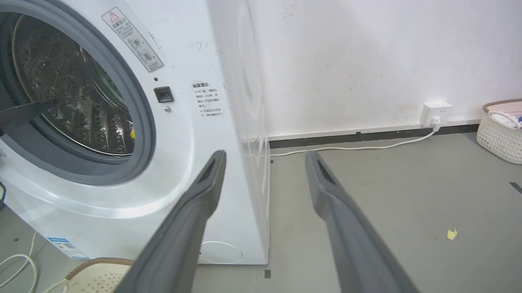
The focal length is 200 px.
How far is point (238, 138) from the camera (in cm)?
29.1
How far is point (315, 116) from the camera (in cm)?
84.7
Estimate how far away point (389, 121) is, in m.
0.832
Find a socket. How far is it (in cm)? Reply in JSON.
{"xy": [439, 108], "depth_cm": 76.4}
